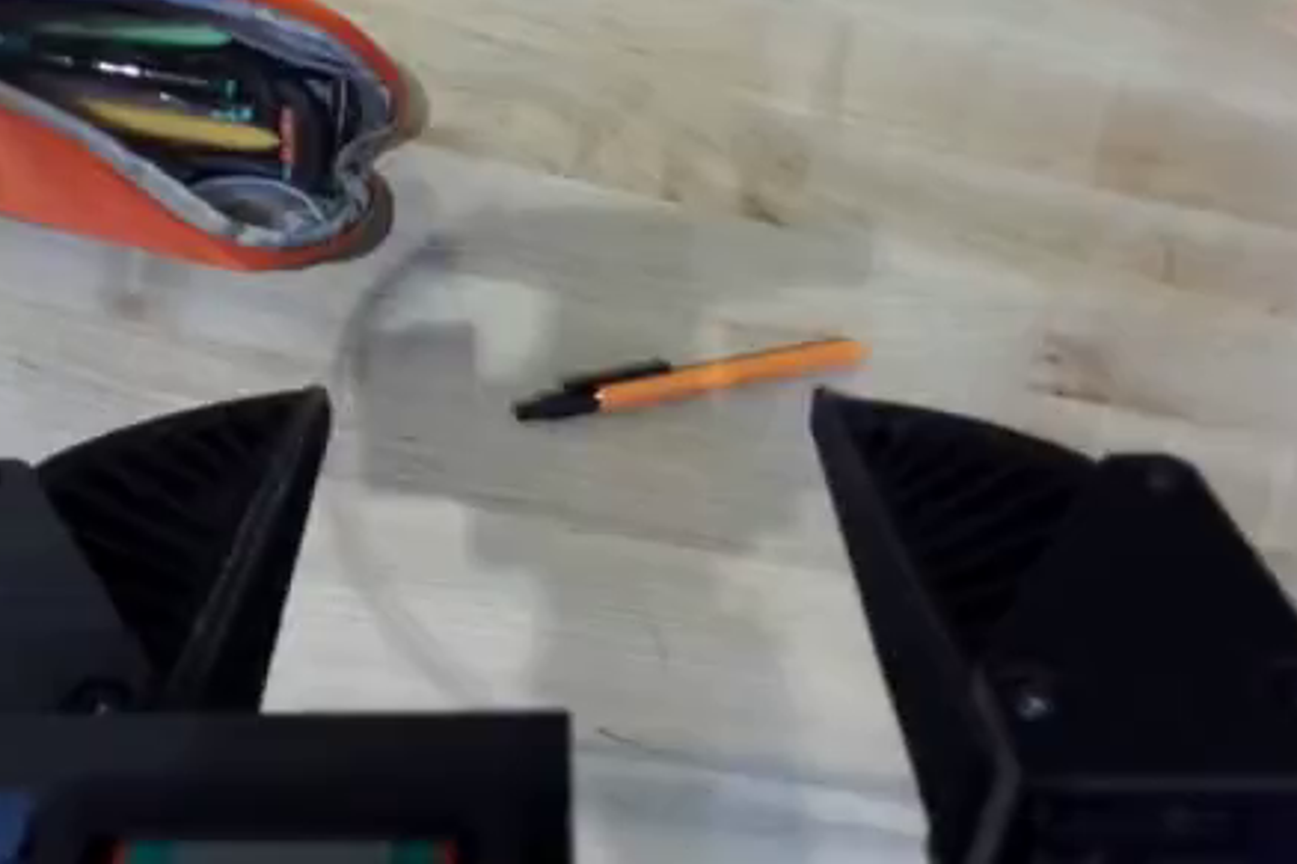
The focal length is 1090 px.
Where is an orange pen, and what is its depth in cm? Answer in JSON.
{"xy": [695, 378], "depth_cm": 43.5}
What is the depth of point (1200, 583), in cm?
12.1
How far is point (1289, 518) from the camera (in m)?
0.472
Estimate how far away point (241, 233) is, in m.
0.335
